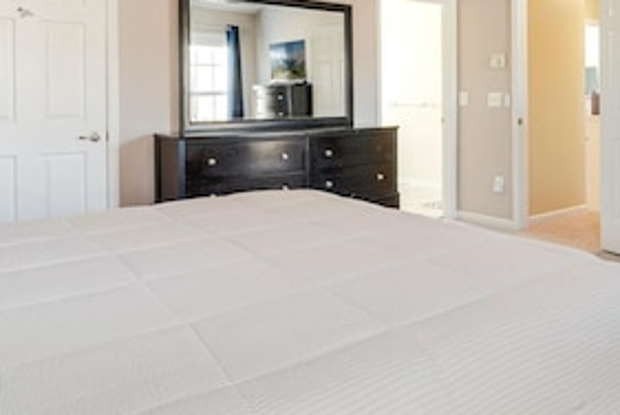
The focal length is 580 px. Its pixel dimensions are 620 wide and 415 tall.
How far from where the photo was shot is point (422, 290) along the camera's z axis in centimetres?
132

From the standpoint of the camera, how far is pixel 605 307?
131 centimetres

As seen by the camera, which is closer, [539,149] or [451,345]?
[451,345]

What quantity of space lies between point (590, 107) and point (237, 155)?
3.75 m

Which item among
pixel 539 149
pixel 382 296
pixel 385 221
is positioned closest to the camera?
pixel 382 296

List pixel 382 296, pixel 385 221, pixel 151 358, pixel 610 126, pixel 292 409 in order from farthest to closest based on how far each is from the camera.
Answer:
pixel 610 126
pixel 385 221
pixel 382 296
pixel 151 358
pixel 292 409

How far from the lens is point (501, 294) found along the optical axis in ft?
4.21

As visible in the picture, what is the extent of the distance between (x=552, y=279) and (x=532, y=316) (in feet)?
0.71

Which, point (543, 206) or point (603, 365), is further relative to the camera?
point (543, 206)

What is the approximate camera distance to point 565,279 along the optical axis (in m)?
1.37

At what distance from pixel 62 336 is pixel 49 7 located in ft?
9.33

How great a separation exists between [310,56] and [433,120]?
2472mm

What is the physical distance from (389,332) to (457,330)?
5.1 inches

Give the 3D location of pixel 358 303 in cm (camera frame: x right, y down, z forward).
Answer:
(11, 19, 127)

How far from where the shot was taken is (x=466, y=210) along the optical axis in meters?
5.27

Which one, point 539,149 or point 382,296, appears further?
point 539,149

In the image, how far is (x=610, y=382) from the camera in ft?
4.05

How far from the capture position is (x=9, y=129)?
3.48 metres

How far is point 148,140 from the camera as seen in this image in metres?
3.87

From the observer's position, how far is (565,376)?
46.0 inches

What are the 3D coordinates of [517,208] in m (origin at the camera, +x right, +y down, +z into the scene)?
(1.78, 0.00, 4.79)

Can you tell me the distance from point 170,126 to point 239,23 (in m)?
0.84

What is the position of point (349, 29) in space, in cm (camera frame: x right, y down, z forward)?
(32, -140, 440)
